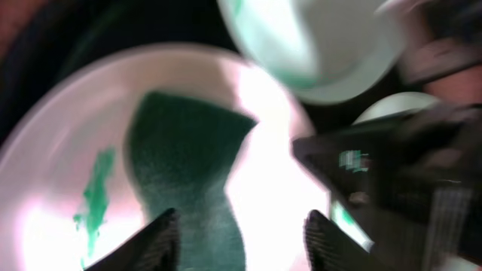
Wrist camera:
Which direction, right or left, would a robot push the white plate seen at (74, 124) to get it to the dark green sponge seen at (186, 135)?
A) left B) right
B
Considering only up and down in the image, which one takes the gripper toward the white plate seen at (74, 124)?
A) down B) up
B
